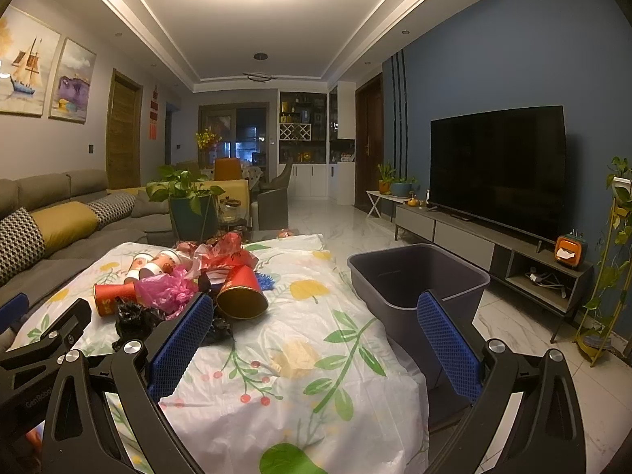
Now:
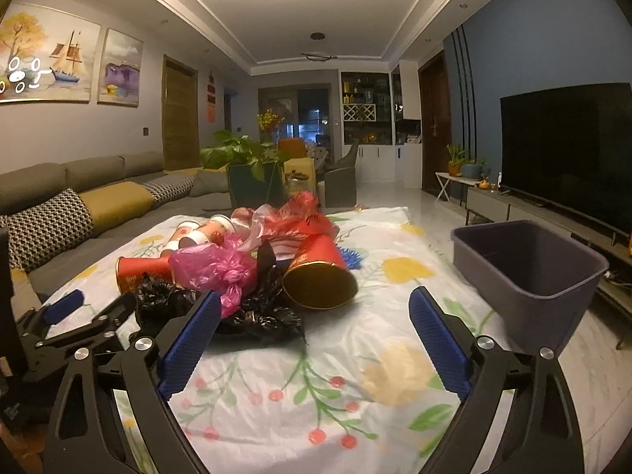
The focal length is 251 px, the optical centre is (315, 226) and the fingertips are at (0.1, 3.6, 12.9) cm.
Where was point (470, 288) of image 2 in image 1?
[360, 302]
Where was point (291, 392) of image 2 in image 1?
[227, 372]
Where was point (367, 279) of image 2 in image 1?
[277, 297]
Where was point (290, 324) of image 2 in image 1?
[223, 328]
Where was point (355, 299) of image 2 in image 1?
[267, 311]
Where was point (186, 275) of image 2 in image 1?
[150, 298]
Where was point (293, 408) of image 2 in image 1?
[229, 381]
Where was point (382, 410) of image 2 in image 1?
[285, 381]
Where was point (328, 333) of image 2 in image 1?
[249, 334]
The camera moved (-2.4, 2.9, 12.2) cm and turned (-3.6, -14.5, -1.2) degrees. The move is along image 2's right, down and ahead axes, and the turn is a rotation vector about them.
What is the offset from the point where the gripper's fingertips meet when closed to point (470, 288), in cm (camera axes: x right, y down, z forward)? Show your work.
Match in image 1: (360, 302)
Lens distortion: too large to triangulate
Depth by eye ≈ 27.5 cm
Right of the camera ≈ 20.2 cm
Down from the camera ≈ 8.1 cm
From the fingertips = (right, down, depth) − fingertips = (20.2, 8.1, 27.5) − (0.1, 3.6, 12.9) = (20.1, 4.5, 14.6) cm
Between the fingers? no
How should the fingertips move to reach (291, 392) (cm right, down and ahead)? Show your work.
Match in image 1: (227, 372)
Lens distortion: too large to triangulate
Depth by eye ≈ 17.2 cm
Right of the camera ≈ -2.0 cm
Down from the camera ≈ 13.6 cm
From the fingertips = (right, down, depth) − fingertips = (-2.0, 13.6, 17.2) − (0.1, 3.6, 12.9) = (-2.1, 10.0, 4.3) cm
Between the fingers? no
